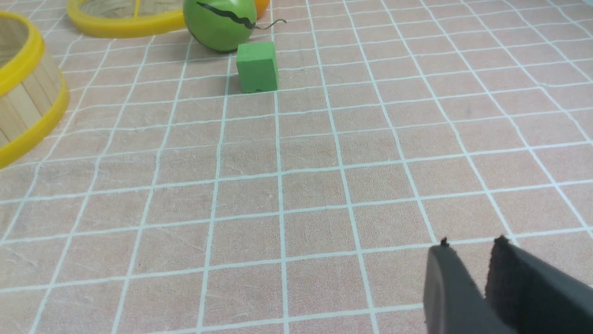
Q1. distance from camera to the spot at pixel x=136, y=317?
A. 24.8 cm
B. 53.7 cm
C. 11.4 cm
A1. A

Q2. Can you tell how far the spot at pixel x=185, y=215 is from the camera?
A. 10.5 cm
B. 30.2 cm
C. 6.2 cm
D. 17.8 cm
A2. B

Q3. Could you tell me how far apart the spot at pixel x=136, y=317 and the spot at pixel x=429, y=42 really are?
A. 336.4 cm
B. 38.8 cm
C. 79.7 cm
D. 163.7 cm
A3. B

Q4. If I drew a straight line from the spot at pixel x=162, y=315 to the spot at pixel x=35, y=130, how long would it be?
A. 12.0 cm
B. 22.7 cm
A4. B

